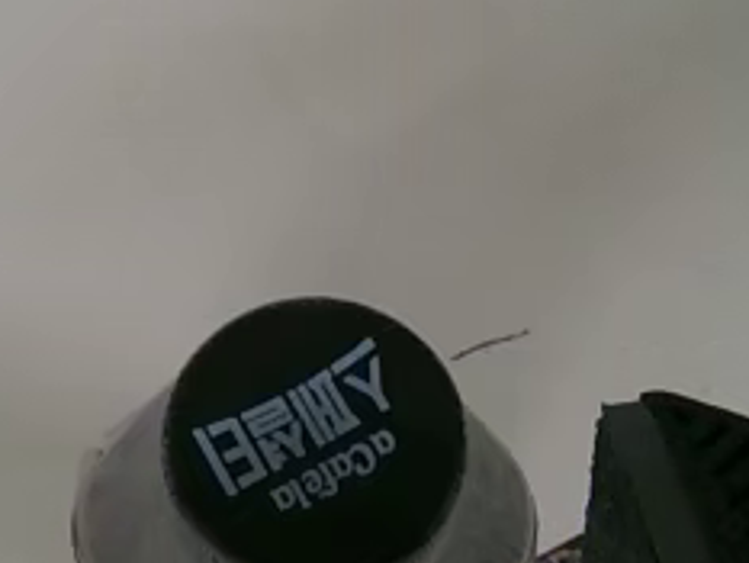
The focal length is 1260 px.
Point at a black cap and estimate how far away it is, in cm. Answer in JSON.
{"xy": [316, 413], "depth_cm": 16.0}
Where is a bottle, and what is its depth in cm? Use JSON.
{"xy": [300, 532], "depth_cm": 15.5}
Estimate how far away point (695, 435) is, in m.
0.112
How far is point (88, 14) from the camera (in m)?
0.375
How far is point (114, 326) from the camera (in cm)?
34.0
